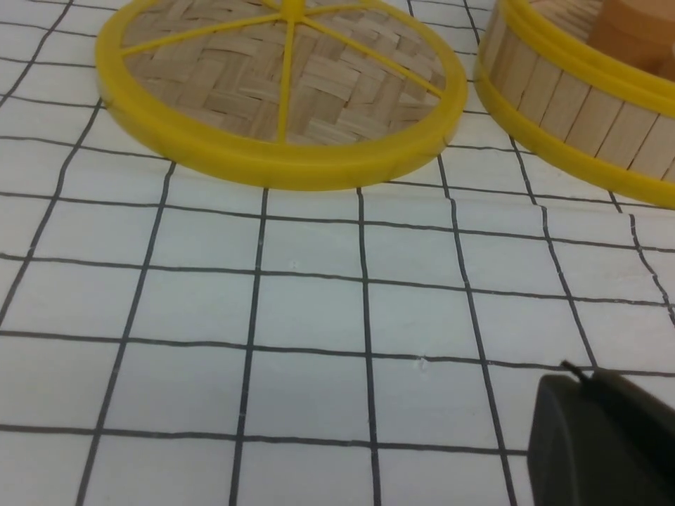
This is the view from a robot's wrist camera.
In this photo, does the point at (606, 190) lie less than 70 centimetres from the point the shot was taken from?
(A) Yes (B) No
(A) Yes

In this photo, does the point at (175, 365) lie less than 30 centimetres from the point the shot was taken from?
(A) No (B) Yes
(B) Yes

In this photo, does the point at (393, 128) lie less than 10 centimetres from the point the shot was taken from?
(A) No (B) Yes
(A) No

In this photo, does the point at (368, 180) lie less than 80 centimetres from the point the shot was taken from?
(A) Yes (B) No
(A) Yes

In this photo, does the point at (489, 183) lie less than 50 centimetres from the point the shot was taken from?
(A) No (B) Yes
(B) Yes

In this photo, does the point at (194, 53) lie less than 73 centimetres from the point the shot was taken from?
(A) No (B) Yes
(B) Yes

